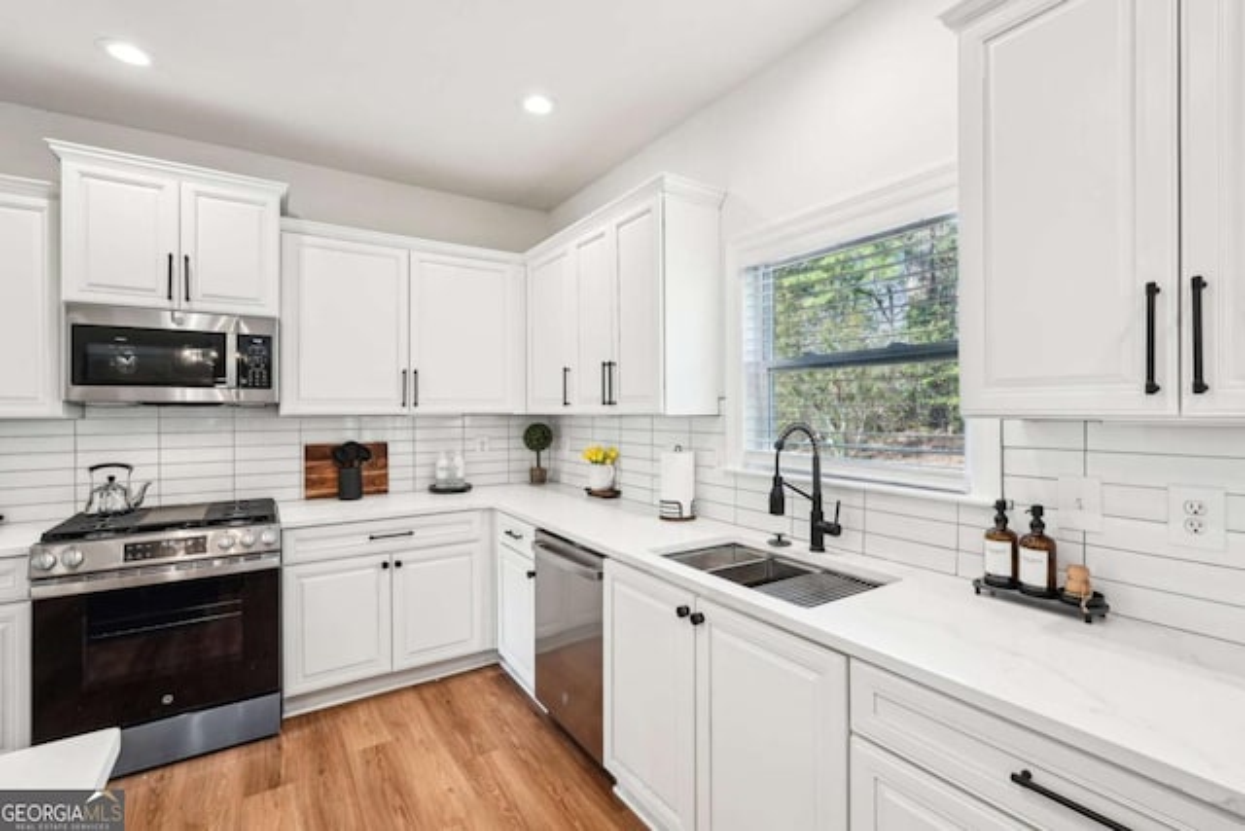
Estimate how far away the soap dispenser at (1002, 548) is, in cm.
156.7
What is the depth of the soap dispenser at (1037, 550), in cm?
149.9
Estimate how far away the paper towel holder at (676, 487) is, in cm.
263.7
